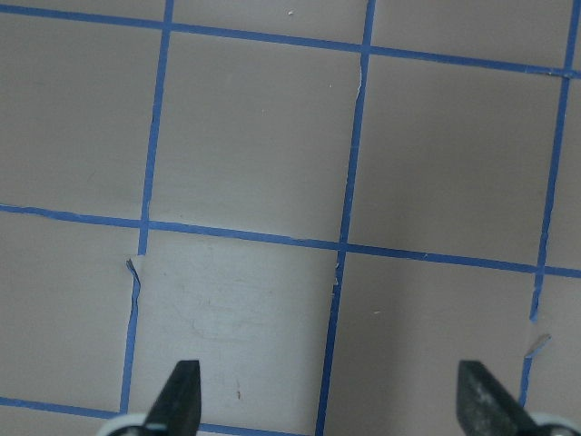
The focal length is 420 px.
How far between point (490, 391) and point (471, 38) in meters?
0.486

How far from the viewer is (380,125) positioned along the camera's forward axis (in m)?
0.503

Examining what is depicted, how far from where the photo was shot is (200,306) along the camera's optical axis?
509 millimetres

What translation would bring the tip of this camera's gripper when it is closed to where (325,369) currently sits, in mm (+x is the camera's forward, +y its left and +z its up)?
(350, -26, -126)

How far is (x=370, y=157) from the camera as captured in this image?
0.504m

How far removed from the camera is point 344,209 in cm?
50.6

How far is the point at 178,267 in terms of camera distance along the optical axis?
508mm

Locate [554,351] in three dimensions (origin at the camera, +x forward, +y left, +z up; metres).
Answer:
(0.511, -0.317, -0.163)

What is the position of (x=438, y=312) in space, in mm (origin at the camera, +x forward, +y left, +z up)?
(509, -174, -115)

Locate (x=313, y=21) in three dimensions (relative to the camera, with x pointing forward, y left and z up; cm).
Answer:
(50.0, -2.3, 23.4)

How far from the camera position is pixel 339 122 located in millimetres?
503

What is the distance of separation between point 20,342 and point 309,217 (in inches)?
15.10

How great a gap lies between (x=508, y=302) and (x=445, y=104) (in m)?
0.251

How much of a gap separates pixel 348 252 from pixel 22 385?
1.413 ft

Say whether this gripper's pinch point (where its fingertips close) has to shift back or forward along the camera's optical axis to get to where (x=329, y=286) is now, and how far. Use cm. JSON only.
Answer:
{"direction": "forward", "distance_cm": 34.8}

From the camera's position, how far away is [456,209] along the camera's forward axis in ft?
1.659

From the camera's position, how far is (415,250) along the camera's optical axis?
1.664 feet

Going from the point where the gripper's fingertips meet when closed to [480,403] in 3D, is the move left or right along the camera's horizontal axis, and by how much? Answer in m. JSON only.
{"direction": "right", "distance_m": 0.045}

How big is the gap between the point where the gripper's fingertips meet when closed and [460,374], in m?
0.048

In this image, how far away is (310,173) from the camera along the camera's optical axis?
0.505 meters

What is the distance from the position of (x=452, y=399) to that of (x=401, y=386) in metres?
0.064

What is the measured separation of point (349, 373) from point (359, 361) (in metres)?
0.020
